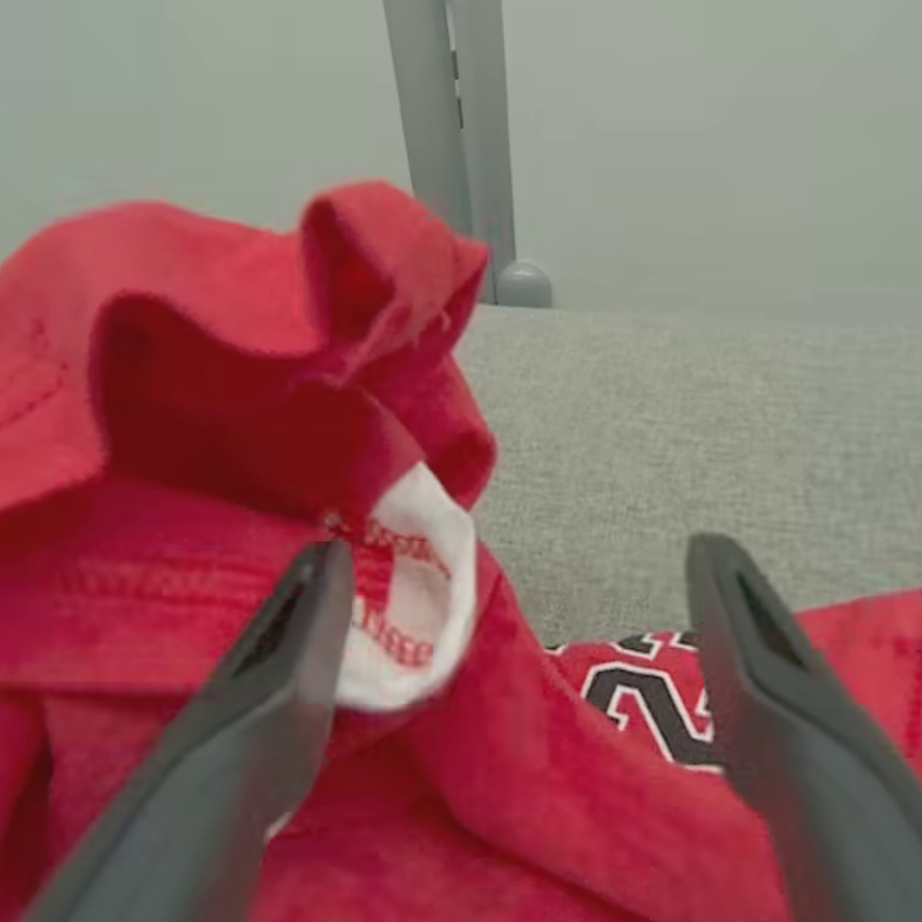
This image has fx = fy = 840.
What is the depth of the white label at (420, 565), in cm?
10.6
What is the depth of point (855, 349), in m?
0.27
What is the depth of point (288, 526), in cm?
11.2
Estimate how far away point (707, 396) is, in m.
0.25
